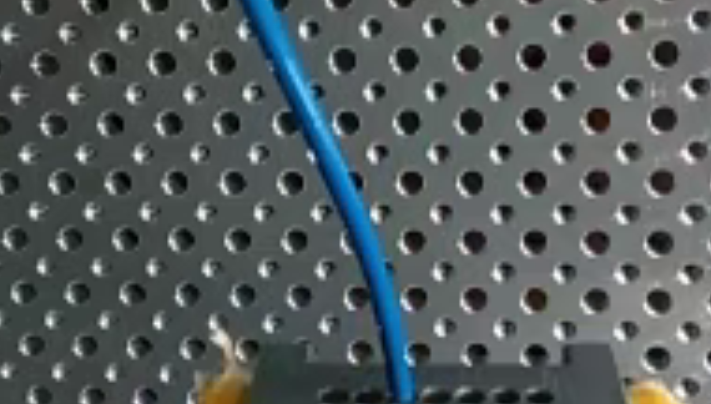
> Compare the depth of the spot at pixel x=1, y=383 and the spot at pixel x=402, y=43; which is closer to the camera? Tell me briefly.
I'd say the spot at pixel x=402, y=43.
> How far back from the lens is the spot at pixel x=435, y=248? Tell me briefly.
That's 14.6 inches.
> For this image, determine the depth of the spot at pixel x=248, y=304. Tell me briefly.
Close to 15.4 inches.
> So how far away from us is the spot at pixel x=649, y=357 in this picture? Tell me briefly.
It's 14.6 inches away.
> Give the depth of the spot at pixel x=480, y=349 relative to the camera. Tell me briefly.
That's 15.2 inches.
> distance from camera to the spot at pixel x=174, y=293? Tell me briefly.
It's about 15.6 inches away.
